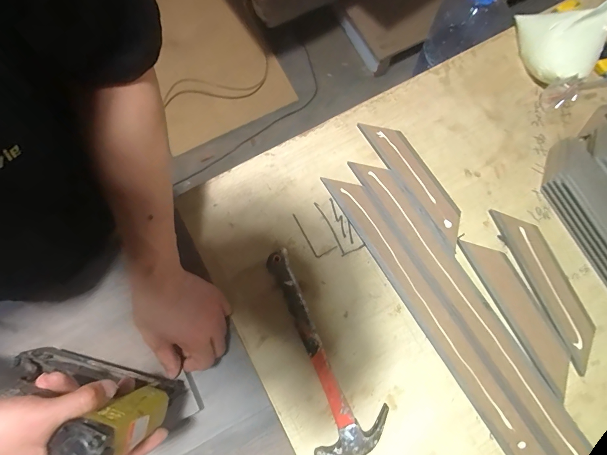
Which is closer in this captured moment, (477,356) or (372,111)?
(477,356)

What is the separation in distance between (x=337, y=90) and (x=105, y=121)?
4.116 feet

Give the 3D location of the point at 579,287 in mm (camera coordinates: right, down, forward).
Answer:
(371, 81, 437)

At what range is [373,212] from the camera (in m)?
0.46

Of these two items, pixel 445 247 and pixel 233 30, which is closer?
pixel 445 247

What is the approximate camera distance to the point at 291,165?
0.49 metres

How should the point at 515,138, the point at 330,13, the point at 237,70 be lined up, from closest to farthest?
the point at 515,138 → the point at 330,13 → the point at 237,70

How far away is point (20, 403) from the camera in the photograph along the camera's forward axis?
0.824ft

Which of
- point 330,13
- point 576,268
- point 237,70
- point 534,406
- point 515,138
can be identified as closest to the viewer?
point 534,406

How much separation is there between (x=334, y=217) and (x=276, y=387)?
0.24 metres

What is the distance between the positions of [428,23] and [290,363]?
1.22 metres

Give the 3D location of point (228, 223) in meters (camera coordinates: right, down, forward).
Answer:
(-0.106, -0.004, 0.472)

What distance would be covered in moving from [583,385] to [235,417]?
0.44m

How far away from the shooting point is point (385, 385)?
413mm

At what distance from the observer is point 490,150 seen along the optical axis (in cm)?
48.9

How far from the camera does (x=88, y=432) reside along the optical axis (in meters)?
0.25

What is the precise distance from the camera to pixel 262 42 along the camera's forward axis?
1485 mm

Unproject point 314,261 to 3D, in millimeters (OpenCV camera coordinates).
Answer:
(14, 48, 456)

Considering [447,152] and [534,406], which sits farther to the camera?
[447,152]

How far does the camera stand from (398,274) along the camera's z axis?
44.2cm

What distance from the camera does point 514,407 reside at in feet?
1.30

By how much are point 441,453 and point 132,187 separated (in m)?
0.47

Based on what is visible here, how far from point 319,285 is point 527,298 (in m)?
0.28
